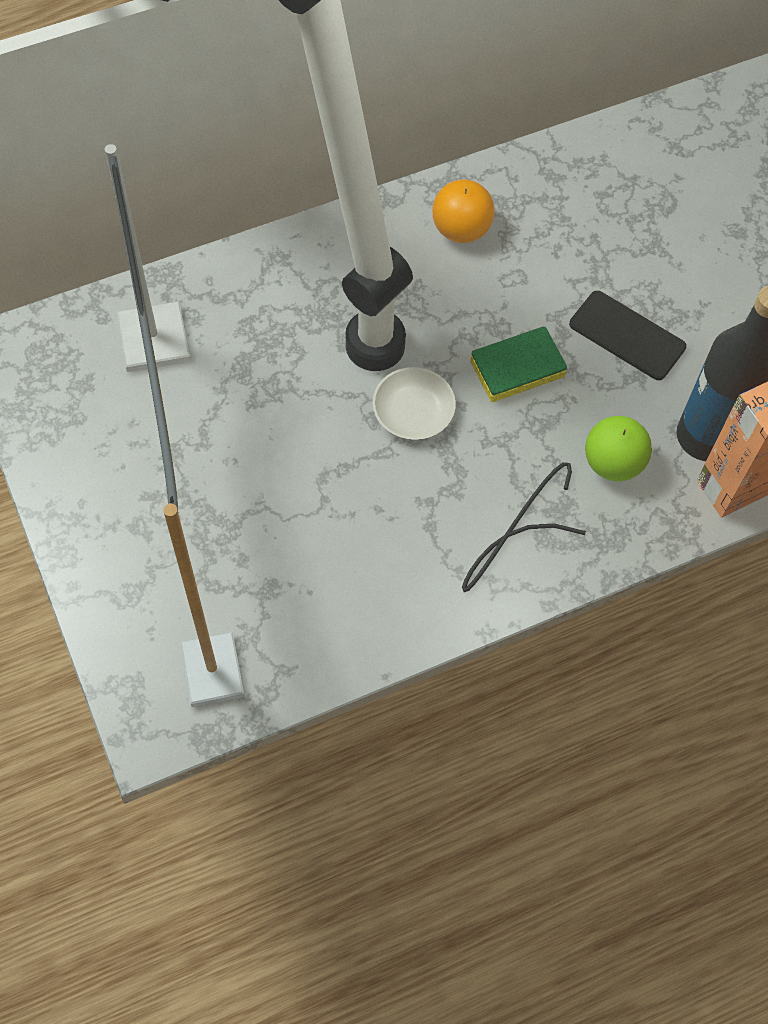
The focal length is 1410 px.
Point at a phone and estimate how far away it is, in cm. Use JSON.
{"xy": [628, 335], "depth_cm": 180.5}
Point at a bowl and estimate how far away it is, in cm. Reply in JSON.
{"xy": [414, 403], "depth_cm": 176.0}
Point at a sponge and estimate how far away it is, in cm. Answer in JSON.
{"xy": [518, 364], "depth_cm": 176.4}
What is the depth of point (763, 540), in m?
2.646
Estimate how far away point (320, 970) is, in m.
2.296
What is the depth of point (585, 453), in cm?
170.3
